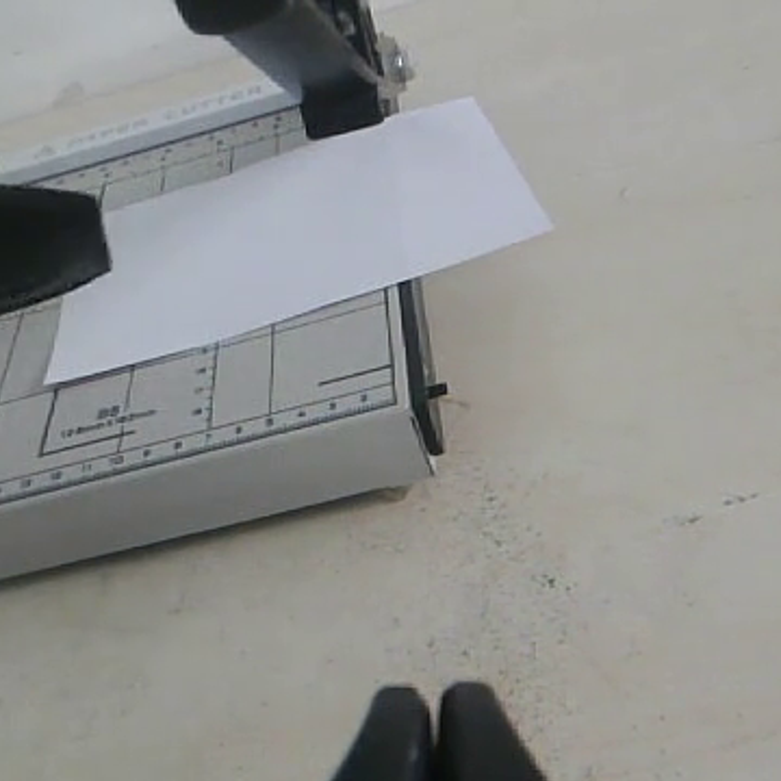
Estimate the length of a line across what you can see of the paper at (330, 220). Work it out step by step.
Physical span ≈ 17.6 cm
Edge pixels: (62, 311), (510, 161)
Span in the image = √((510 − 62)² + (311 − 161)²) = 472 px
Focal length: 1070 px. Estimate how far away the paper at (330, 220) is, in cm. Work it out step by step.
Depth = focal length × physical span / span in the image = 1070 × 17.6 / 472 = 39.9 cm
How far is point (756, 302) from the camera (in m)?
0.361
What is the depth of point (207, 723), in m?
0.305
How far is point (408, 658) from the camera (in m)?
0.302
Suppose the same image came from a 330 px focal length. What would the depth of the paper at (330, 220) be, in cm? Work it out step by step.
Depth = focal length × physical span / span in the image = 330 × 17.6 / 472 = 12.3 cm
